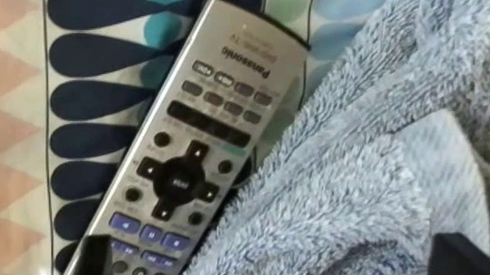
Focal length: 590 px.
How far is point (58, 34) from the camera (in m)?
0.24
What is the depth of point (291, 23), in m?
0.26
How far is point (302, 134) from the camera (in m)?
0.25
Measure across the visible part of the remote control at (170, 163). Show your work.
True size ≈ 4.9 cm
Endpoints: (132, 143), (226, 192)
Size in the image = √((226 − 132)² + (192 − 143)²) = 106 px
